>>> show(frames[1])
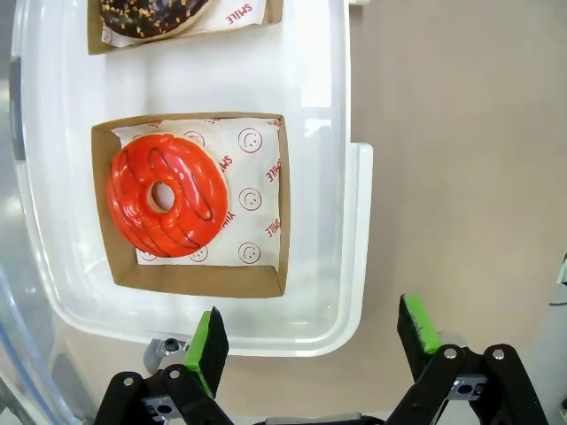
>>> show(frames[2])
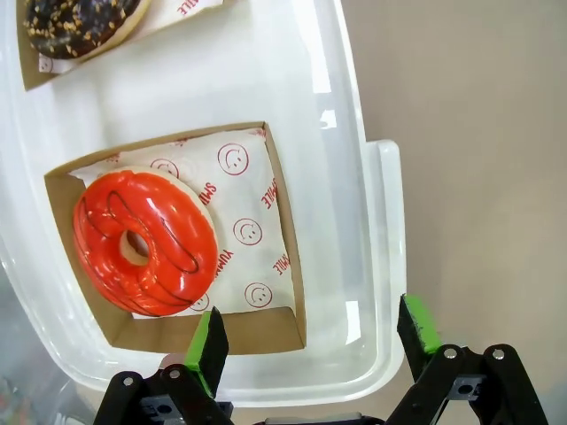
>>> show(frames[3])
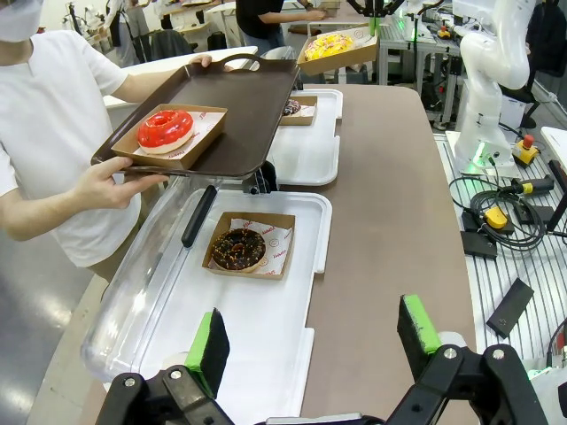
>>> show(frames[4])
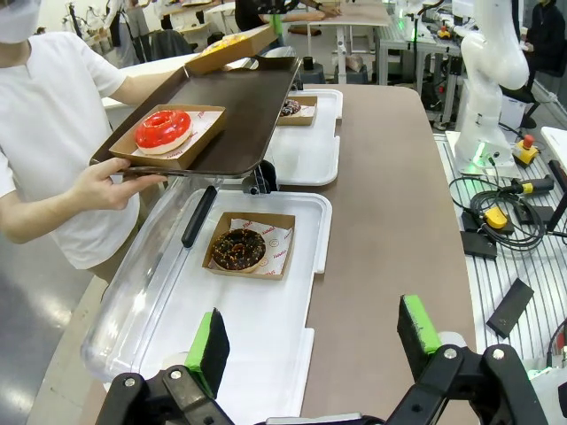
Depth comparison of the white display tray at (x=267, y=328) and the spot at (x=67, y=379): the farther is the spot at (x=67, y=379).
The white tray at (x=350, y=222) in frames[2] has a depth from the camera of 17.7 centimeters.
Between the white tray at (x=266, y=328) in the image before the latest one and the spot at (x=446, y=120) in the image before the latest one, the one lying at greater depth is the spot at (x=446, y=120) in the image before the latest one.
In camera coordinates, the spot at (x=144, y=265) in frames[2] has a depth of 16.6 centimeters.
